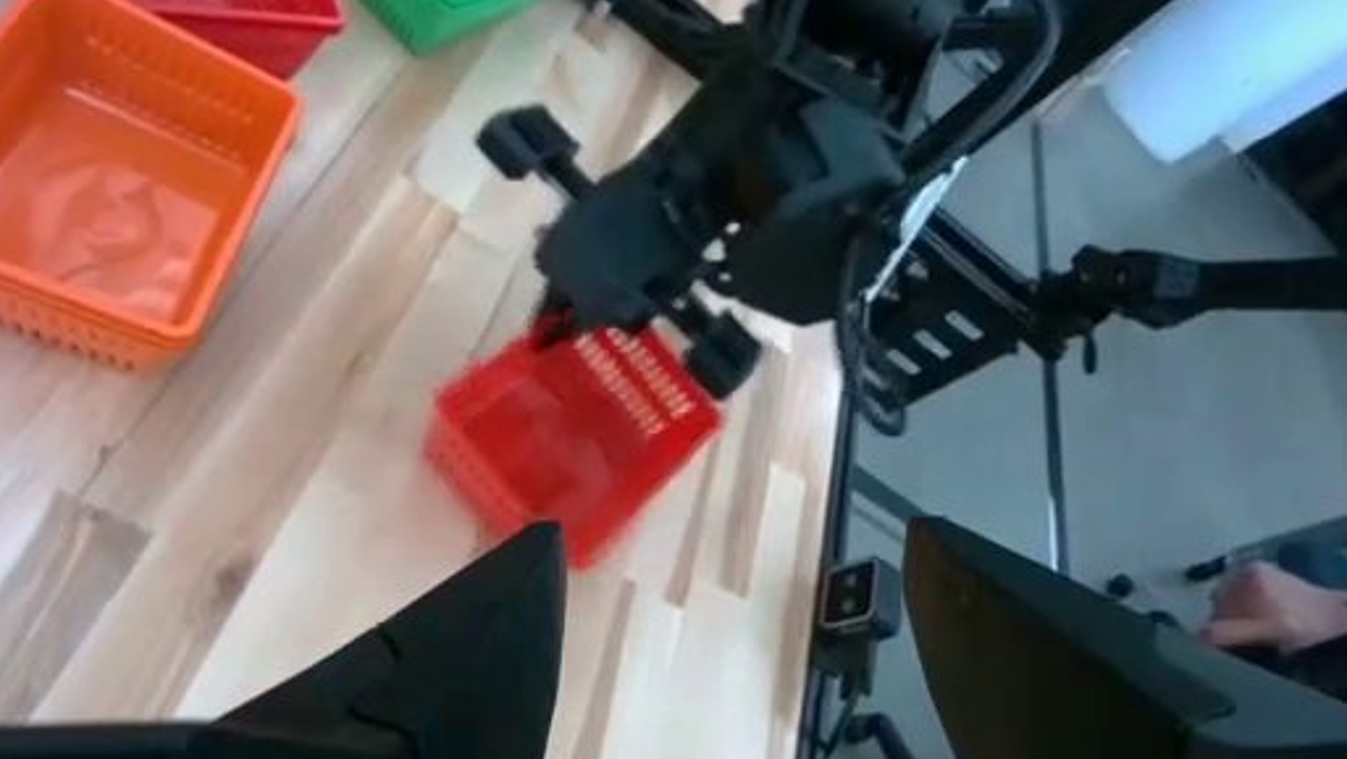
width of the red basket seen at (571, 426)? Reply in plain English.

It measures about 14.0 centimeters.

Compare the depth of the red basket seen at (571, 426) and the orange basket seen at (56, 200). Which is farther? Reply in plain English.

The red basket is the farther one.

